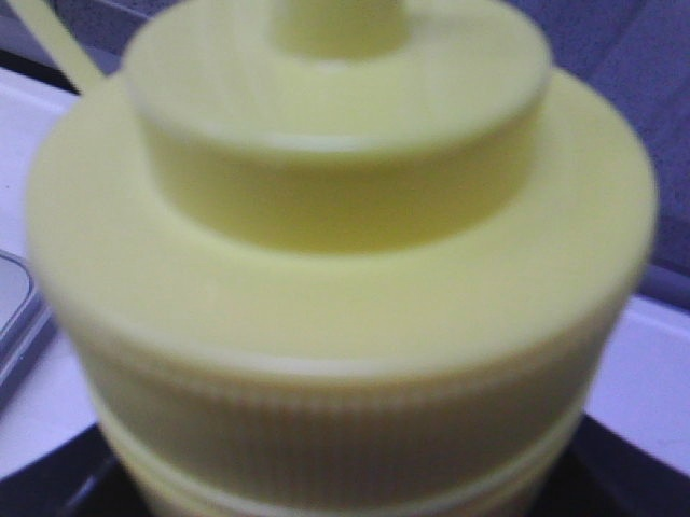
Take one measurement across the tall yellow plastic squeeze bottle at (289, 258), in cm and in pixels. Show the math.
Physical span ≈ 7.6 cm
Edge pixels: (32, 258), (645, 258)
Span in pixels = 645 - 32 = 613 px
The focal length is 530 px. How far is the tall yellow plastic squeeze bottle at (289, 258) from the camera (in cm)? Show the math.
Depth = focal length · physical span / span in pixels = 530 · 7.6 / 613 = 6.6 cm
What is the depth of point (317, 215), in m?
0.06
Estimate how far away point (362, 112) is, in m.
0.06
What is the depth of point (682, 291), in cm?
43.6
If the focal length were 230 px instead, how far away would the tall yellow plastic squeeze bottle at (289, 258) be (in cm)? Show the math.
Depth = focal length · physical span / span in pixels = 230 · 7.6 / 613 = 2.9 cm
